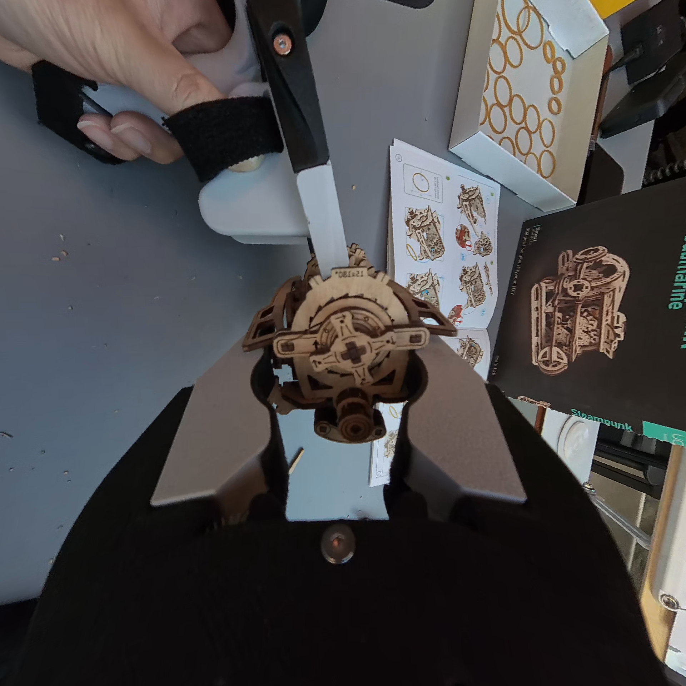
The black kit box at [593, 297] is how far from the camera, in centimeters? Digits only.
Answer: 25
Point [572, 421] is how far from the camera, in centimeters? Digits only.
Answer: 42
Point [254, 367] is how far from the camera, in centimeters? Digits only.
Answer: 10
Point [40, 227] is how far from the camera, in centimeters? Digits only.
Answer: 15
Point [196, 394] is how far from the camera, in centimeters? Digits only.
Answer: 9
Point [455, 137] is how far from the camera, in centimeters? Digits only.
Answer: 26
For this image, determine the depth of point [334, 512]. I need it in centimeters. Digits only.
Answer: 25
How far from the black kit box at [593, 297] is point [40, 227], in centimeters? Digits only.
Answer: 39
